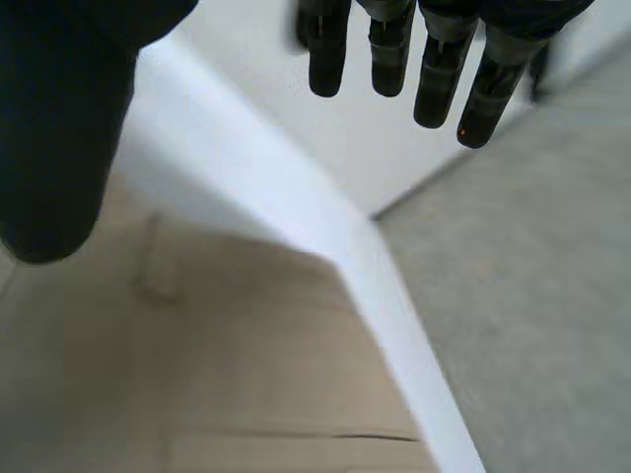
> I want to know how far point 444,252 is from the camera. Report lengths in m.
0.740 metres
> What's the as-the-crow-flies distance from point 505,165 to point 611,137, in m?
0.167 metres
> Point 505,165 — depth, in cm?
74.7 centimetres
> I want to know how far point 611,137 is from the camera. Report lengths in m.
0.638 metres
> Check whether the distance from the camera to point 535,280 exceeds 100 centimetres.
No
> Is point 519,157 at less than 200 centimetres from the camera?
Yes
